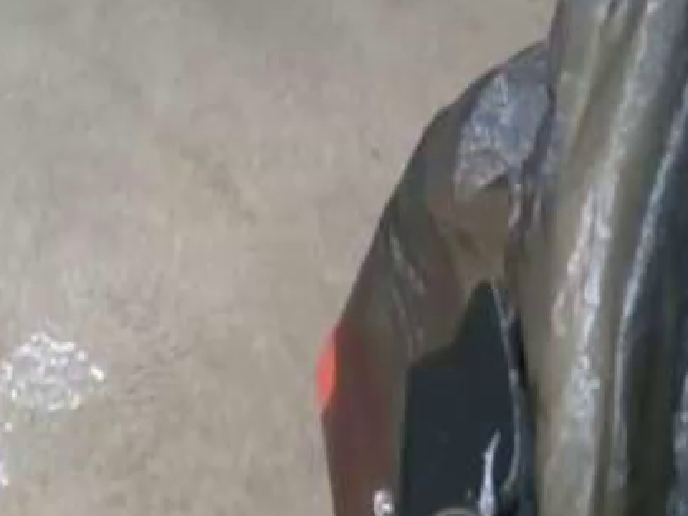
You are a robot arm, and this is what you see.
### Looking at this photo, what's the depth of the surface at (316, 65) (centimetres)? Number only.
58.4

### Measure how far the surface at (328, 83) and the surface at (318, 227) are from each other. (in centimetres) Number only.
9.7

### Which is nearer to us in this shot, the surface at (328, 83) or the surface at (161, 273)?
surface at (161, 273)

